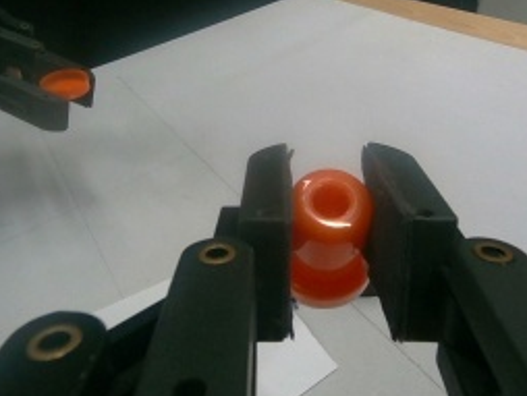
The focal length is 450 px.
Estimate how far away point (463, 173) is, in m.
0.29
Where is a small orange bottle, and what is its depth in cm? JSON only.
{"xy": [328, 198], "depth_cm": 9.6}
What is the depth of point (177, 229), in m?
0.29
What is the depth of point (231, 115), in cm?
39.1
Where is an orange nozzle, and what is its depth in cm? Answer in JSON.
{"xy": [63, 81], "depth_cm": 27.0}
